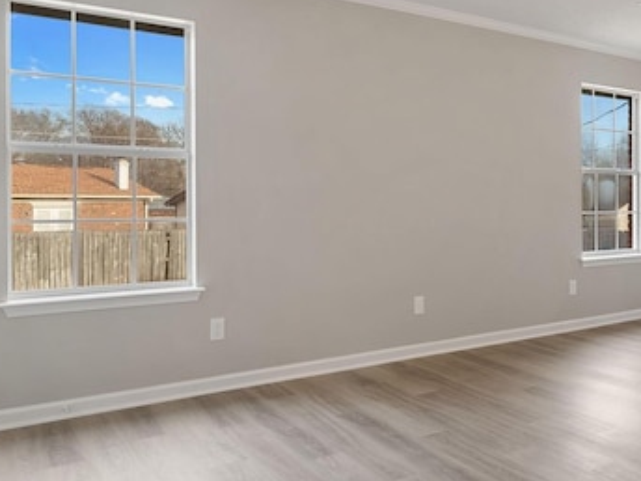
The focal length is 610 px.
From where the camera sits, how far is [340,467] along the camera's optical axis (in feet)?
9.06

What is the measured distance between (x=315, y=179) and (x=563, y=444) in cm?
221

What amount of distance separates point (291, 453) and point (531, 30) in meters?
3.79

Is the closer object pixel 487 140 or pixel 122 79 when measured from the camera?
pixel 122 79

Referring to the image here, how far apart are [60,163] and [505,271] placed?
324 cm

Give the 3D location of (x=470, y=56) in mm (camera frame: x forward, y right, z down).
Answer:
(4600, 1173, -1435)

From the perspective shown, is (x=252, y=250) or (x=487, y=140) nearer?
(x=252, y=250)

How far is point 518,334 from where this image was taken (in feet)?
16.2

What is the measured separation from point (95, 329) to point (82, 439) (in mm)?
602

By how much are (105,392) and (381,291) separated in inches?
71.0

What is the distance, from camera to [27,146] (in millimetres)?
3509

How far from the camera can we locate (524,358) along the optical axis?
4354mm

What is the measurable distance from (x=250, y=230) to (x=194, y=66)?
41.0 inches

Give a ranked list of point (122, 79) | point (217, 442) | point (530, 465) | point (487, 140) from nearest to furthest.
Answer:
point (530, 465), point (217, 442), point (122, 79), point (487, 140)

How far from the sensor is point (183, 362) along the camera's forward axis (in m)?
3.84

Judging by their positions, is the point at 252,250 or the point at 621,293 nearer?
the point at 252,250

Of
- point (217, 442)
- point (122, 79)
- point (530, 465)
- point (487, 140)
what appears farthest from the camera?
point (487, 140)

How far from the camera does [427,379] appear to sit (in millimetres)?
3978

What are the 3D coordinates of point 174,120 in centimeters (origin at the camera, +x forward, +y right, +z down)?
(385, -86, -73)

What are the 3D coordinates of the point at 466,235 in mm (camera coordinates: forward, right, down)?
(4677, 1147, -36)

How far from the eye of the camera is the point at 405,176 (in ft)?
14.5

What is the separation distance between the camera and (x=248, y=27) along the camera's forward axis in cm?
387

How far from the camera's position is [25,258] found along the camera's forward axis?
11.7 ft
